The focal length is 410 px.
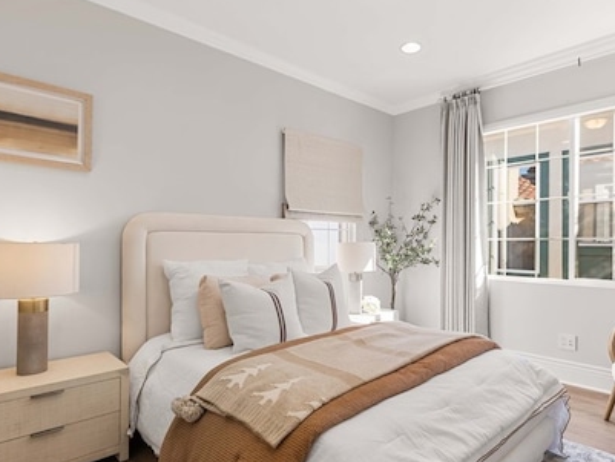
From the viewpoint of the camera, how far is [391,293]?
4387 millimetres

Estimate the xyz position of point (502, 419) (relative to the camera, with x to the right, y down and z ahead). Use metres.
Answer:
(0.81, 0.78, 1.57)

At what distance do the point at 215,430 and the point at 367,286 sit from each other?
2.98 metres

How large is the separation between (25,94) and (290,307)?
189 cm

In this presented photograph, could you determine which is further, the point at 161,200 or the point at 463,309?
the point at 463,309

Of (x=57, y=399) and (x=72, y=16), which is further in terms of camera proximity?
(x=72, y=16)

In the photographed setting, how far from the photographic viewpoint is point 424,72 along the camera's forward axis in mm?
3751

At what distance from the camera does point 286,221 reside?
3.49m

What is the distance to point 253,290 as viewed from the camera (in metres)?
2.31

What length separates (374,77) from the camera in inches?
153

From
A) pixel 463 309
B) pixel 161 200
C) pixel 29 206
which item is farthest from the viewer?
pixel 463 309

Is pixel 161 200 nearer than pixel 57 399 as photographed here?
No

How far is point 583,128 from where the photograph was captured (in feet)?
11.0

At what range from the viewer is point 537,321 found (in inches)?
135

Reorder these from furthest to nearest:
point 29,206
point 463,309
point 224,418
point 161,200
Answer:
point 463,309, point 161,200, point 29,206, point 224,418

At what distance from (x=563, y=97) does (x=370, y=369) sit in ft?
9.99

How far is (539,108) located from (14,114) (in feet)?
12.5

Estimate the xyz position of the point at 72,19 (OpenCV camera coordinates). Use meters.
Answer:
(-1.37, -1.25, 2.68)

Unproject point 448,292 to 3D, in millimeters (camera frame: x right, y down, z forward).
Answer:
(1410, 613, 3895)

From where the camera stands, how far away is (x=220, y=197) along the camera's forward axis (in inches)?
128

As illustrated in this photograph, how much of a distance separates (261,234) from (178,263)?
734 mm

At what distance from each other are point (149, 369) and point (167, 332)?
46 centimetres

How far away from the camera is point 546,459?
2.09m
